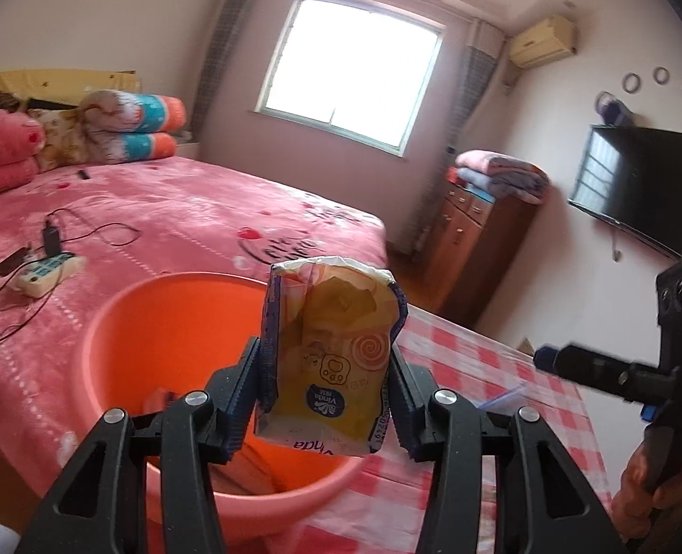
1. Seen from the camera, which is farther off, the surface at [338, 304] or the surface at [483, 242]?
The surface at [483, 242].
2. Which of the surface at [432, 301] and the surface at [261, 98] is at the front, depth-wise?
The surface at [432, 301].
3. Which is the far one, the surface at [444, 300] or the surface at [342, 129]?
The surface at [342, 129].
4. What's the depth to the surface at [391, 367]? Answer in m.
Approximately 0.10 metres.
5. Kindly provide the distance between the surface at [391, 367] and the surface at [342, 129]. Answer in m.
Approximately 2.67 metres.
